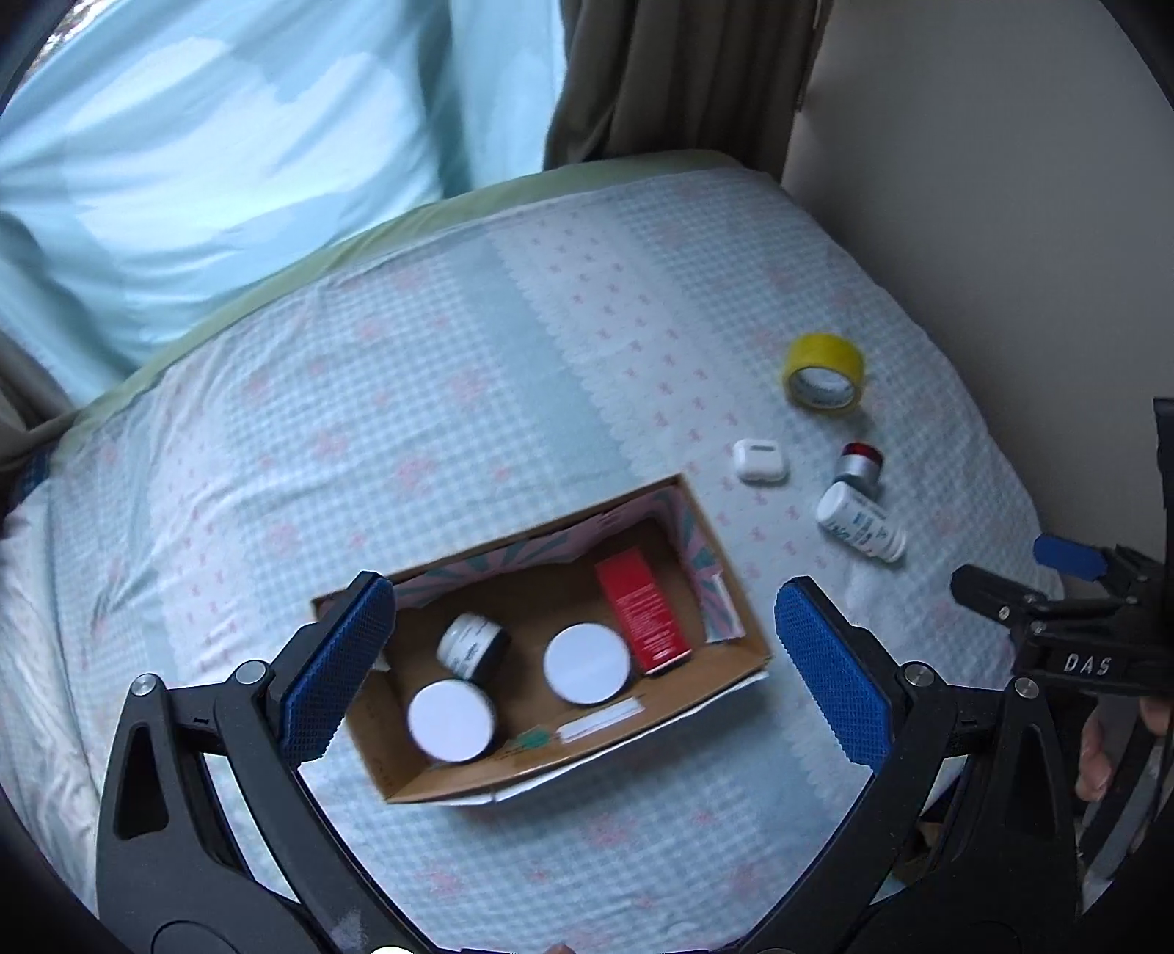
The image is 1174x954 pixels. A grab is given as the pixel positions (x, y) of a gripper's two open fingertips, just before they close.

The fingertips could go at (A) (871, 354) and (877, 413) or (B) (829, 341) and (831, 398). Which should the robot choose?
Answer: B

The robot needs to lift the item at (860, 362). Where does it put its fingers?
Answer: [[806, 328], [822, 392]]

